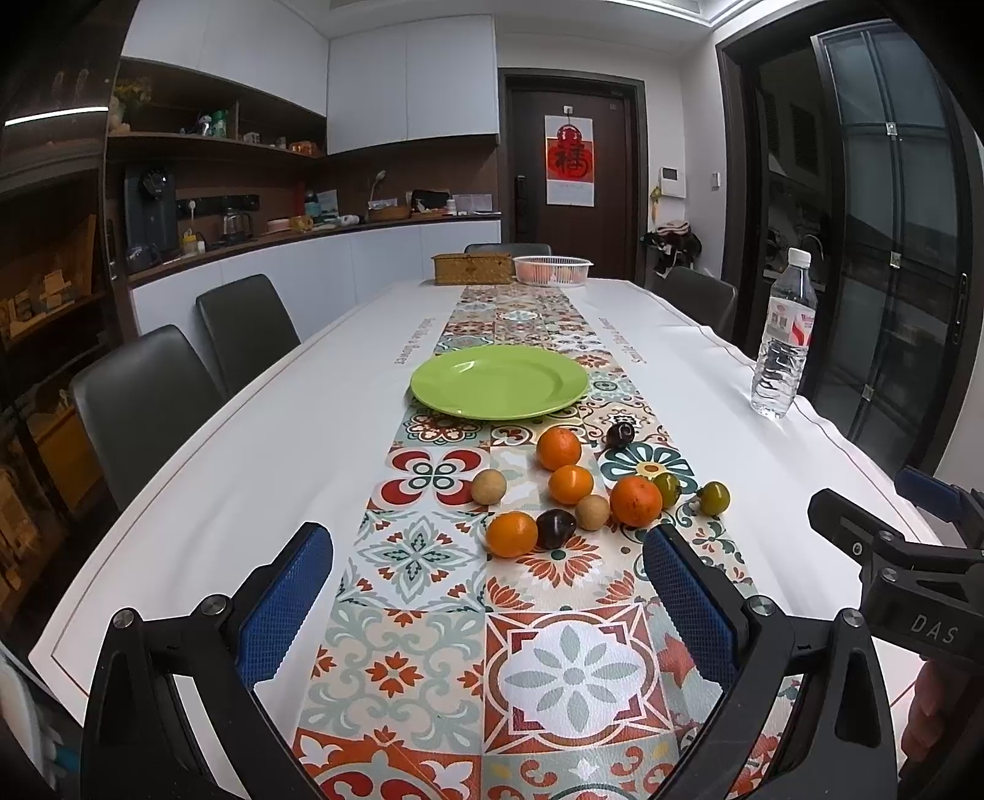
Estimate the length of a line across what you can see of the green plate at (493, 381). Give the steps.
Real span ~ 21.5 cm
Opposite edges: (411, 382), (587, 382)
Span in pixels = 587 - 411 = 176 px
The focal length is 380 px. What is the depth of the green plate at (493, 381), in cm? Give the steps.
Depth = focal length * real span / span in pixels = 380 * 21.5 / 176 = 46.4 cm
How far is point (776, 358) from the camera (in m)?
0.37
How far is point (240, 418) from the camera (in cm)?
43.7
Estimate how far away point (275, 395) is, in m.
0.49
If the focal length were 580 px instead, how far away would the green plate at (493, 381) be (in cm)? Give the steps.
Depth = focal length * real span / span in pixels = 580 * 21.5 / 176 = 70.9 cm
